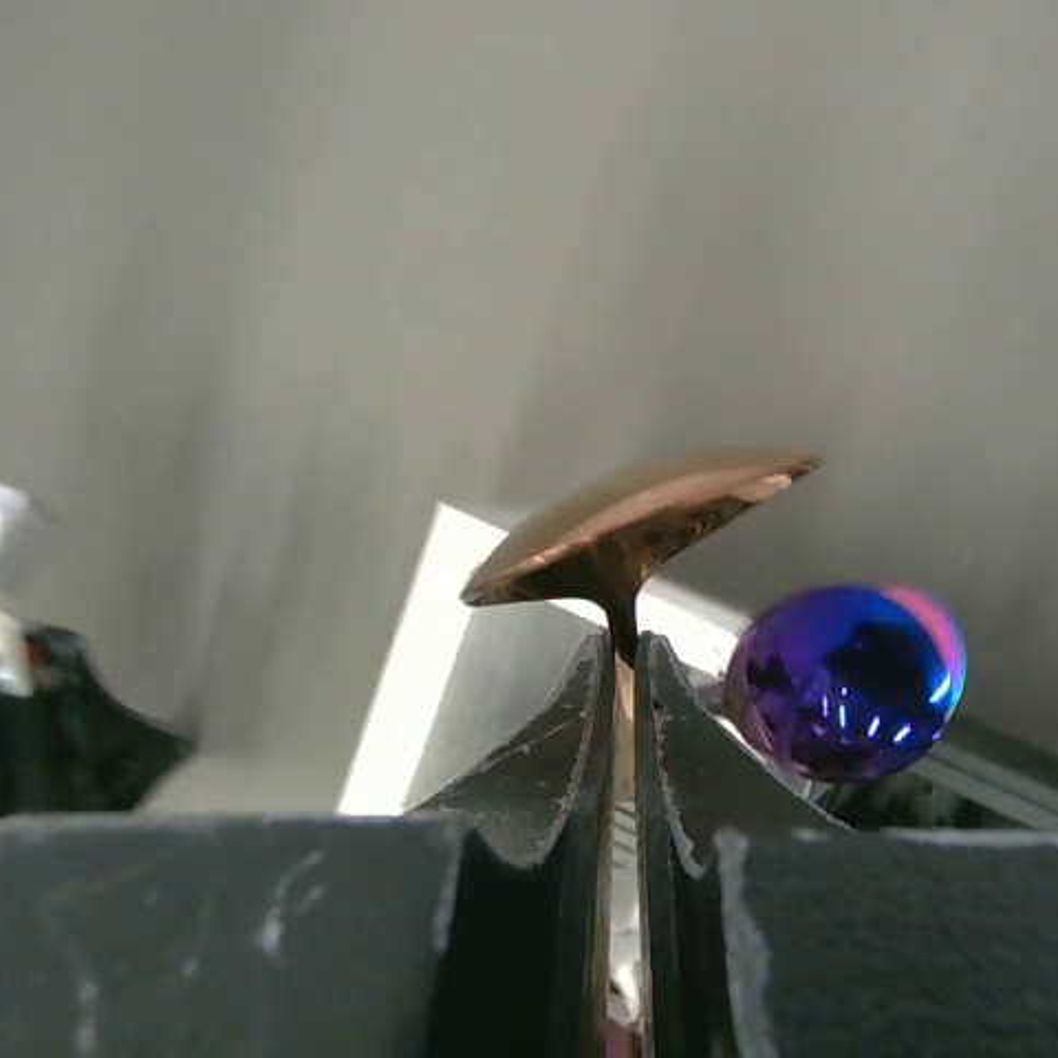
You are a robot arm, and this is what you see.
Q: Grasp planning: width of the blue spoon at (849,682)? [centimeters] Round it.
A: About 5cm.
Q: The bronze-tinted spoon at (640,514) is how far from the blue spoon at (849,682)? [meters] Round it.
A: About 0.07m.
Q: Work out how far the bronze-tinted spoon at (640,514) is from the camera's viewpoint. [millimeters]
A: About 123mm.
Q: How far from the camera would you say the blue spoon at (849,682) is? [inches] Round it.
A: About 7in.
